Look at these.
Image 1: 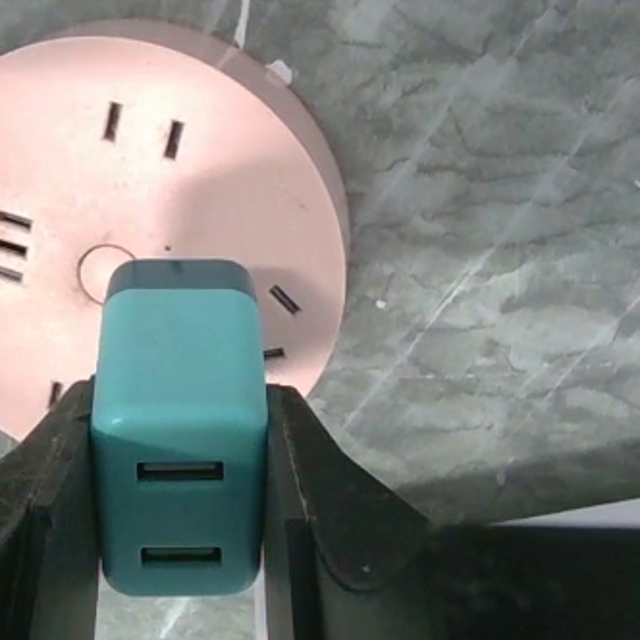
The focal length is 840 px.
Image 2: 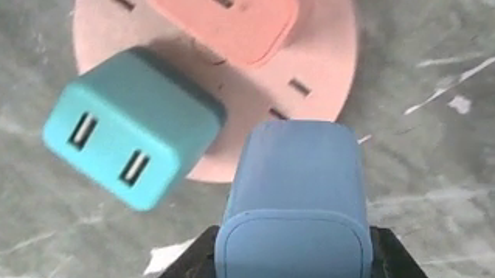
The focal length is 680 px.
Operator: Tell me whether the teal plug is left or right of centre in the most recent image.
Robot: left
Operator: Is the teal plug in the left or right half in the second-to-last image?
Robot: left
